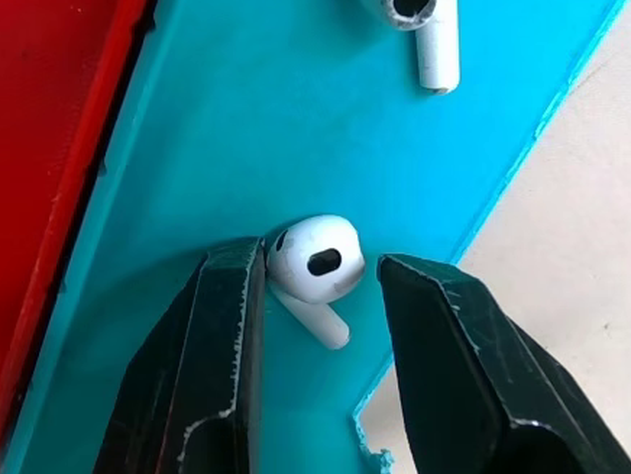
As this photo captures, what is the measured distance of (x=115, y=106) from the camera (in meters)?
0.079

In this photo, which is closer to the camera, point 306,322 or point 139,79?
point 139,79

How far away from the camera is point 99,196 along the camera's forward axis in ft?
0.255

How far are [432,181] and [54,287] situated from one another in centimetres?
6.6

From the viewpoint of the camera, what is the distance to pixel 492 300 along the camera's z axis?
7.7cm

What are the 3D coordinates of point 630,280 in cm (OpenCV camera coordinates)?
(7.2, 1.0, 13.5)

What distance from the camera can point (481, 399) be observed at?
0.214ft

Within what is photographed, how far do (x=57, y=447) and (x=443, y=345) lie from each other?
0.222 feet

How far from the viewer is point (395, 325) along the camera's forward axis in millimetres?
89

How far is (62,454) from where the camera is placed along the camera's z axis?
95 mm

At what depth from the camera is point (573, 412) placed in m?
0.065

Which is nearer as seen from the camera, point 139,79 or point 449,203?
point 139,79

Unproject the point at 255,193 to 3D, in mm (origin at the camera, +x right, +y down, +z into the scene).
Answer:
(-10, -7, 94)

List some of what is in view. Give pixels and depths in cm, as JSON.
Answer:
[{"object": "earbud", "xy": [317, 257], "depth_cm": 9.8}]

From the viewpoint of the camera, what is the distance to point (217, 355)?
6.4cm

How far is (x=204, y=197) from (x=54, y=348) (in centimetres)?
3.3

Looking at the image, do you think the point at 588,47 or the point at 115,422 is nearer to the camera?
the point at 115,422
